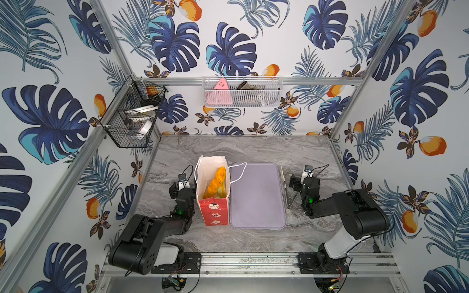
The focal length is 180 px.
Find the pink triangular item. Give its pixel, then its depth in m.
(220, 95), 0.885 m
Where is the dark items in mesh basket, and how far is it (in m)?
(246, 94), 0.960 m
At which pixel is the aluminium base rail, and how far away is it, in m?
(213, 263), 0.772 m
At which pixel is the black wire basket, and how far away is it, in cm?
(131, 119), 82.5 cm
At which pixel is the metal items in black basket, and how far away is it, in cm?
(139, 119), 83.4 cm
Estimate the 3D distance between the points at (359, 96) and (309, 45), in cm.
42.0
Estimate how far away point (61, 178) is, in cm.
56.5
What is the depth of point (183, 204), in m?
0.68
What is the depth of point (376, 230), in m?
0.48
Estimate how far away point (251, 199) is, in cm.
94.3
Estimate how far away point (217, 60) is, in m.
0.88
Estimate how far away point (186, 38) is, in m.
0.81
